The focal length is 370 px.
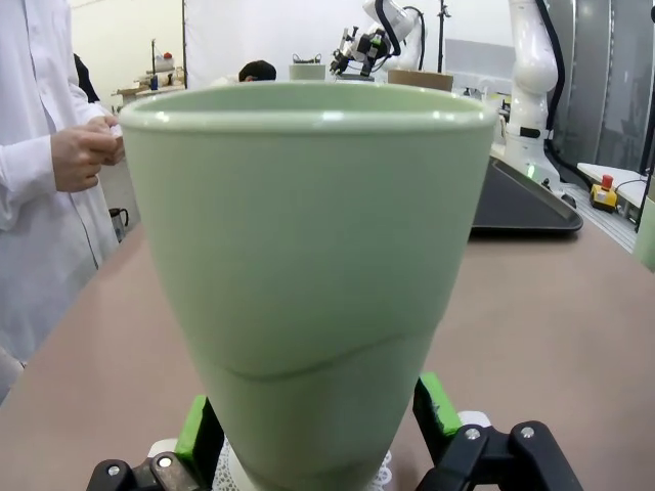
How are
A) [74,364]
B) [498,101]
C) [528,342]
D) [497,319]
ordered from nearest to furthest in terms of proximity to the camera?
[74,364] → [528,342] → [497,319] → [498,101]

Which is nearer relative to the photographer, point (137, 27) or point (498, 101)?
point (498, 101)

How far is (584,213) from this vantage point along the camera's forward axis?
2.758 feet

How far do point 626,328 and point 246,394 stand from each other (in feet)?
1.054

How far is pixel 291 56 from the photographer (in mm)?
3059

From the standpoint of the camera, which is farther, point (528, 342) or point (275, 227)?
point (528, 342)

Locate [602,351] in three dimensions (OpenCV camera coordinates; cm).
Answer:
(21.2, 7.5, 21.6)

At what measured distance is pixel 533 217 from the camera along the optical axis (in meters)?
0.418

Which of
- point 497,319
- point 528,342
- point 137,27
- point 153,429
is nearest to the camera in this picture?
point 153,429

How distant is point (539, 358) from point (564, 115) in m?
4.121

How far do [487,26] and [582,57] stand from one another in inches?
41.34

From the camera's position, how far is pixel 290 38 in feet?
9.758

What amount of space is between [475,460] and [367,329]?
4.9 cm

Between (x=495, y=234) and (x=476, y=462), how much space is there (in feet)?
1.145

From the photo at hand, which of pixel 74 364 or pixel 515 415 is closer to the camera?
pixel 515 415

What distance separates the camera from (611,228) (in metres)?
0.758

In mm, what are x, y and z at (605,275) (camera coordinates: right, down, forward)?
(297, 24, 308)

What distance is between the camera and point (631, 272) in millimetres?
313

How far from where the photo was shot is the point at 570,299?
0.275 meters

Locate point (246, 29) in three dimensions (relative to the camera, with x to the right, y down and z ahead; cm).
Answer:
(-68.3, -202.0, 288.4)

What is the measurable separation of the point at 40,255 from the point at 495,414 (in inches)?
22.29

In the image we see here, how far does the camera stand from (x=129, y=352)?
22.0cm

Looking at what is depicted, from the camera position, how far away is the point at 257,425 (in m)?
0.082
